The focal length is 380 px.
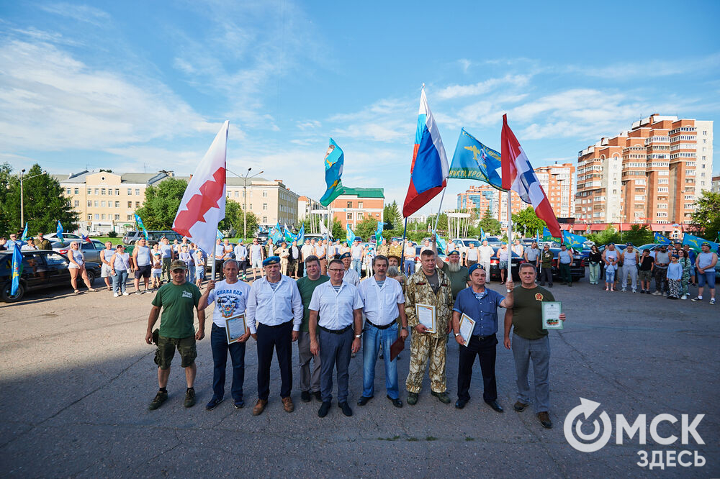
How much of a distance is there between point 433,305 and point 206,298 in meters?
2.79

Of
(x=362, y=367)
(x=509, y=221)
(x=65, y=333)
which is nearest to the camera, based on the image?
(x=509, y=221)

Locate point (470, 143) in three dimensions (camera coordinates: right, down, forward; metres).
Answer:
(1.93, -1.68, 6.68)

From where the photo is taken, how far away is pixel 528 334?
435cm

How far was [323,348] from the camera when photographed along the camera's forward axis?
15.0 ft

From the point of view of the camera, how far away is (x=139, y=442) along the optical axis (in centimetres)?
378

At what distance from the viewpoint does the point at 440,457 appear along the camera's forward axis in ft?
11.7

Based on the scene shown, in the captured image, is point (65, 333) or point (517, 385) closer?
point (517, 385)

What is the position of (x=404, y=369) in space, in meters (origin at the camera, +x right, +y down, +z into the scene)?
(0.69, 2.04, 5.98)

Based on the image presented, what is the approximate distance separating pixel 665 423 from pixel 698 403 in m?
0.90

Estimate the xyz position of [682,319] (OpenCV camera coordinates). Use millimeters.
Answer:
(7831, 1947, 9250)

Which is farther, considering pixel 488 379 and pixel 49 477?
pixel 488 379

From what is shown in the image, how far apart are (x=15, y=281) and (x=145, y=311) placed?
406cm

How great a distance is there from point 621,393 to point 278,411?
4.37 metres

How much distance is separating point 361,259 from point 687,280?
11.3m

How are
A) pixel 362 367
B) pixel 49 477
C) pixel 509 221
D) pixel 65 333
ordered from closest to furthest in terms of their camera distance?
pixel 49 477 < pixel 509 221 < pixel 362 367 < pixel 65 333

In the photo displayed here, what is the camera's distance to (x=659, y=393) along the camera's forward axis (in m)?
4.93

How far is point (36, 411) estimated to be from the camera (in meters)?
4.38

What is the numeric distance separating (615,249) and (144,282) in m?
17.9

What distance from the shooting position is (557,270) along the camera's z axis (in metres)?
15.7

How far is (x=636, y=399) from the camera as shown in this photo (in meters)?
4.76

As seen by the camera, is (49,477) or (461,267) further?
(461,267)

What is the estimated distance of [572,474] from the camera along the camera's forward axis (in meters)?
3.33
